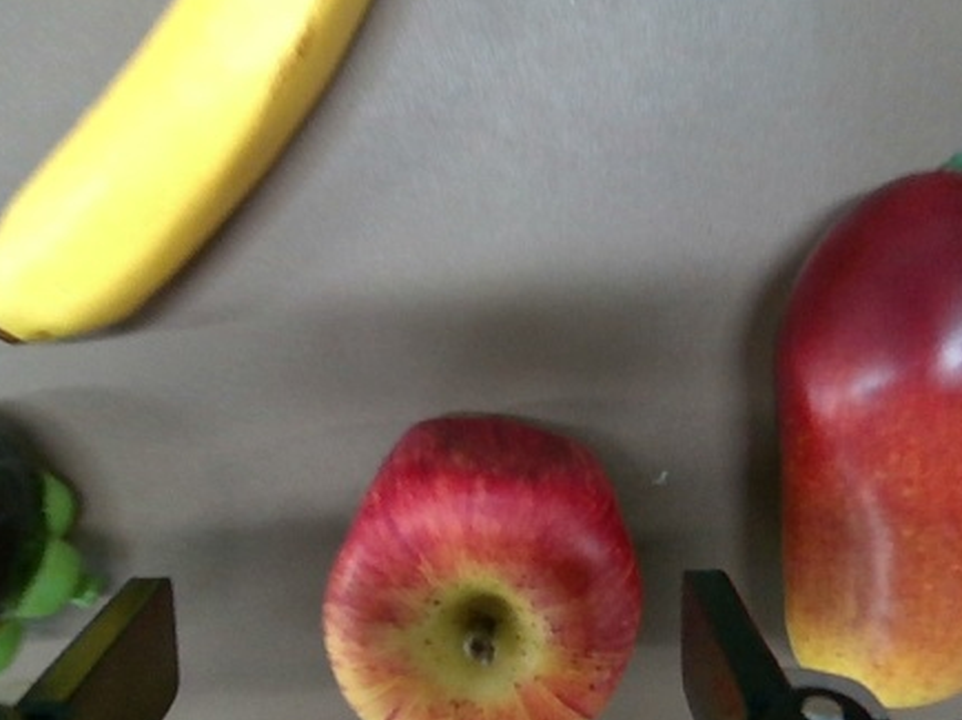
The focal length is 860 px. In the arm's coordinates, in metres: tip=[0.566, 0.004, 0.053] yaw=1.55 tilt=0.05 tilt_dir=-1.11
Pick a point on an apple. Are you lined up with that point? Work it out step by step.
Apple: pixel (484, 597)
Going straight down, the gripper lands at: (435, 586)
Offset right in the picture: about 0.009 m
Offset up in the picture: about -0.003 m
Picture right, in the arm's axes = (cos(yaw), sin(yaw)) = (cos(1.55), sin(1.55)) = (0.021, 1.000)
Picture up, in the arm's axes = (-sin(yaw), cos(yaw)) = (-1.000, 0.021)
Move = offset right * picture right + offset up * picture up = 0.009 * (0.021, 1.000) + (-0.003) * (-1.000, 0.021) = (0.003, 0.009) m
Goal = tip + move = (0.566, 0.004) + (0.003, 0.009) = (0.569, 0.013) m
Length of the move = sqrt(0.003^2 + 0.009^2) = 0.009 m
Lined up (within 0.02 m)? 0.009 < 0.02, so yes
